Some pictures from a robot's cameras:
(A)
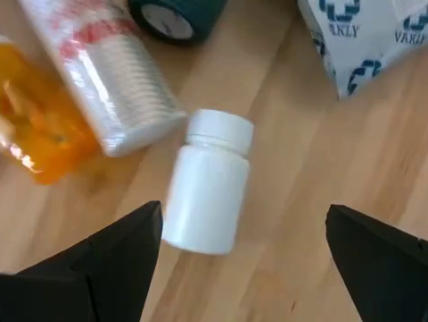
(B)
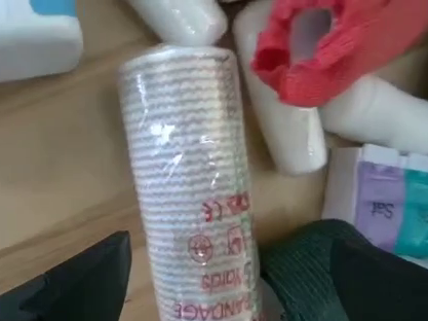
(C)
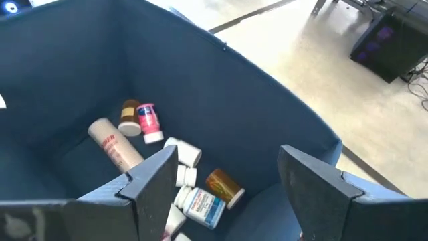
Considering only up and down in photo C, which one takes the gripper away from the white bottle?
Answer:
up
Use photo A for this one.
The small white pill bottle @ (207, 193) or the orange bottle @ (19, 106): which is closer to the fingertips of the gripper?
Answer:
the small white pill bottle
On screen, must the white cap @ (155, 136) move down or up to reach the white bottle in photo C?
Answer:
down
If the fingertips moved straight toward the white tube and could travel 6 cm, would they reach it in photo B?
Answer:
no
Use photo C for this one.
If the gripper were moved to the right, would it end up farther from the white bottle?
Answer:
yes
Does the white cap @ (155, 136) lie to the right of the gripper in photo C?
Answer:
no
